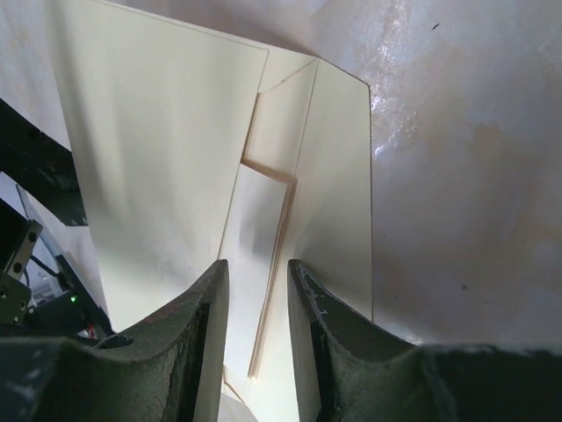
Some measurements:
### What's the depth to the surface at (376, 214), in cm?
11.3 cm

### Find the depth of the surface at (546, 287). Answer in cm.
8.6 cm

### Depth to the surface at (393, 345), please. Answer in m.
0.071 m

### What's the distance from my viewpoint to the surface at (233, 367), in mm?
216 mm

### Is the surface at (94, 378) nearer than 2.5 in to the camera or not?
yes

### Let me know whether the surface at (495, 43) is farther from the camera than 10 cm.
no

